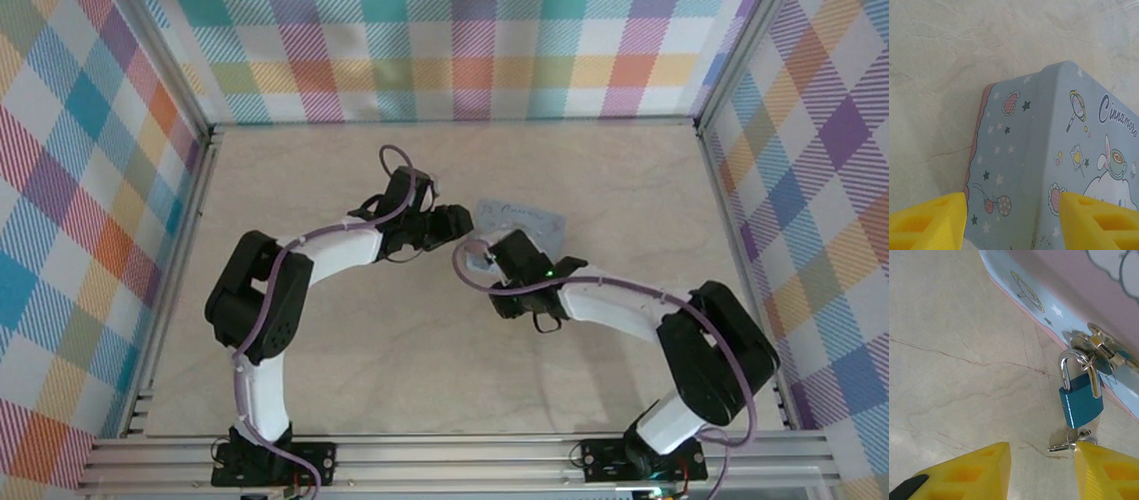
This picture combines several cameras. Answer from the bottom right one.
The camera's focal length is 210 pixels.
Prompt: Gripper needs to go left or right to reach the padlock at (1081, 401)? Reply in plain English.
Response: Easy: right.

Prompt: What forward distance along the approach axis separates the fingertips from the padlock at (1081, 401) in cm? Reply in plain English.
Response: 3.0 cm or so.

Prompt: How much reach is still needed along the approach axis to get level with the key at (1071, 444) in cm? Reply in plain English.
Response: 2.9 cm forward.

